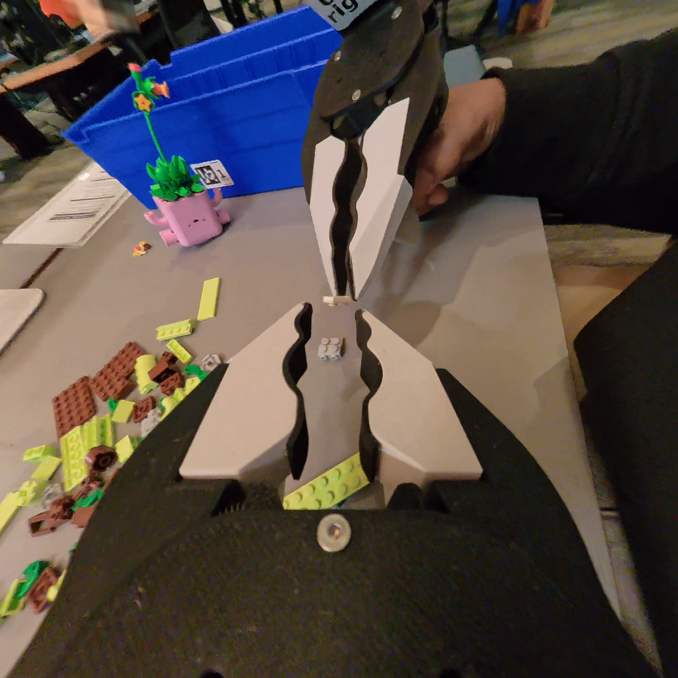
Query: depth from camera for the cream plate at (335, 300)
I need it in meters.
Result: 0.155 m
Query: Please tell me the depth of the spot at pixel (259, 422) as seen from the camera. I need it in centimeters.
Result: 7.5 cm
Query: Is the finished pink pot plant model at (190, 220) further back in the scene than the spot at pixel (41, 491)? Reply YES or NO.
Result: YES
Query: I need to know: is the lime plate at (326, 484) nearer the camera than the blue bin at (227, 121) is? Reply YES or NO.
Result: YES
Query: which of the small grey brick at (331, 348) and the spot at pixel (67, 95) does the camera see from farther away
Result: the spot at pixel (67, 95)
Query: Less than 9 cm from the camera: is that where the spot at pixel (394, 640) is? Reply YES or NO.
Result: YES
